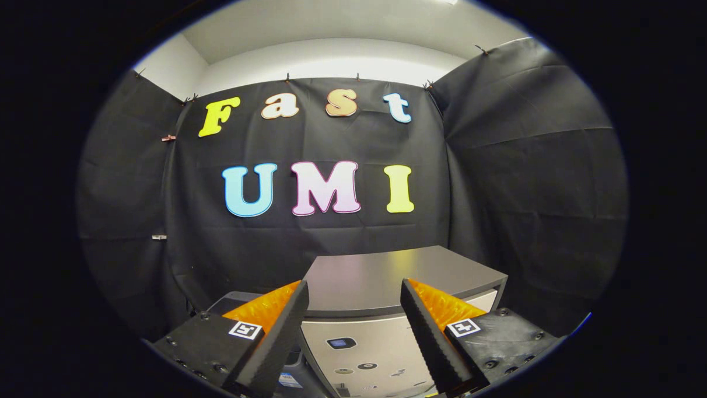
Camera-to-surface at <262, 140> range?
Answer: ~94.5 cm.
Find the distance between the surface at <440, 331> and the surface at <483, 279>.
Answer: ~29.7 cm.
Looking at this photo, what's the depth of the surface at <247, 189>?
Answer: ~88.8 cm.
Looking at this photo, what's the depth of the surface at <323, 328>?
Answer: ~21.8 cm.
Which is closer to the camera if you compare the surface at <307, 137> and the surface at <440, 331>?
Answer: The surface at <440, 331>.
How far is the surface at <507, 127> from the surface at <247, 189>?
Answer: ~128.7 cm.
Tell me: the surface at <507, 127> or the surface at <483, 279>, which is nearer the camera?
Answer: The surface at <483, 279>.
